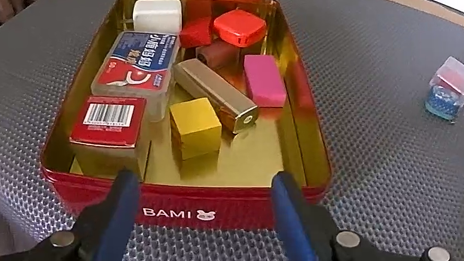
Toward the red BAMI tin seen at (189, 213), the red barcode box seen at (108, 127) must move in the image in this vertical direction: down.
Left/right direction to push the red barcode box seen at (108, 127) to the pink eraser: right.
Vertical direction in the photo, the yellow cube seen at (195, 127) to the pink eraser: up.
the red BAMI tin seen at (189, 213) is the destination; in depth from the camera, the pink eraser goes closer
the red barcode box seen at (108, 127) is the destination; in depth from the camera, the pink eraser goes closer
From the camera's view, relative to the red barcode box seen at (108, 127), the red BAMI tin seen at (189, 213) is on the right.
